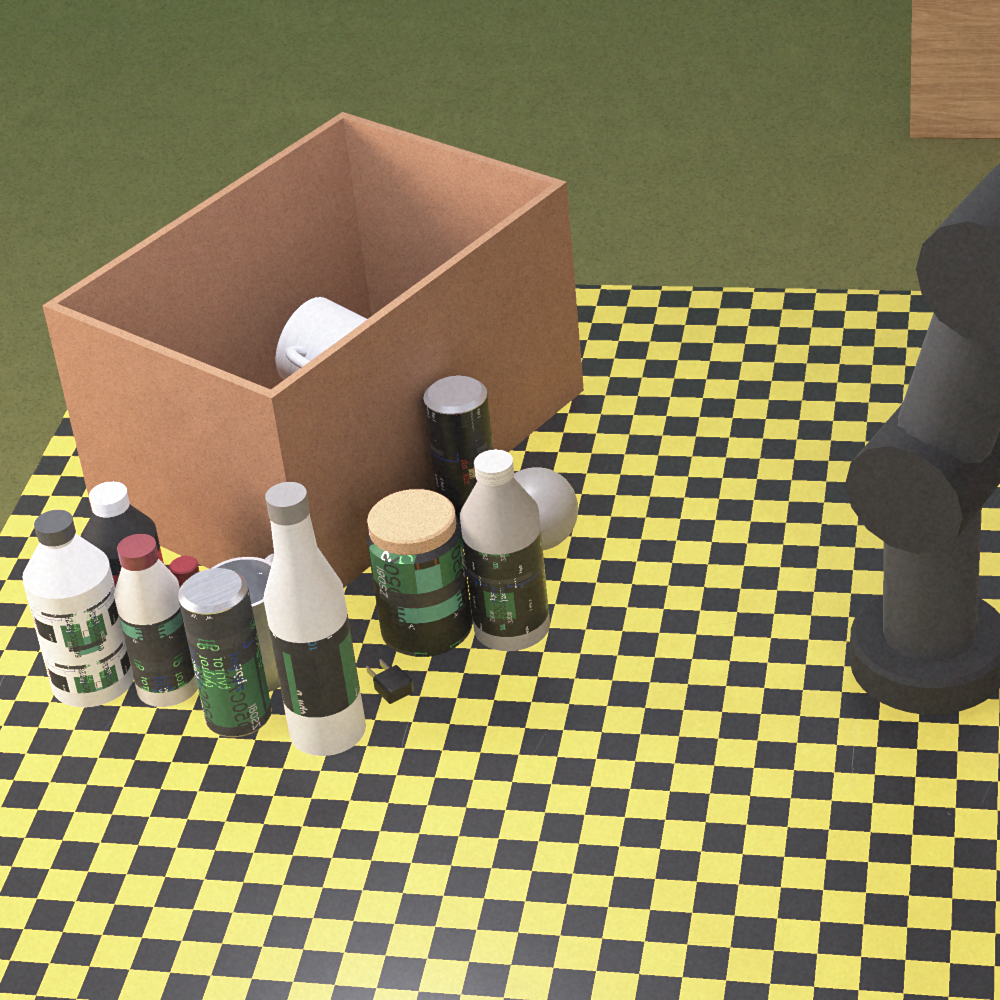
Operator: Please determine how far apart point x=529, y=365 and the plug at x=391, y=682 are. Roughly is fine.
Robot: 0.4 m
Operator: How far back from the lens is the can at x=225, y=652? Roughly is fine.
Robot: 1.8 m
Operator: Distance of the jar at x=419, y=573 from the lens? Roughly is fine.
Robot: 1.9 m
